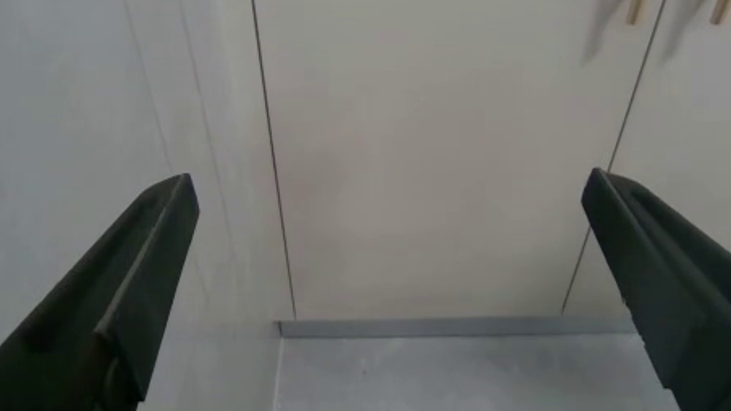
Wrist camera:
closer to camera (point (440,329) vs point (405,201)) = Point (405,201)
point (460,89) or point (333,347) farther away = Point (333,347)
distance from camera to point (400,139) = 58 cm
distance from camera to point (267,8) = 48 cm
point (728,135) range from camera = 60 cm
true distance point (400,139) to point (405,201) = 8 cm
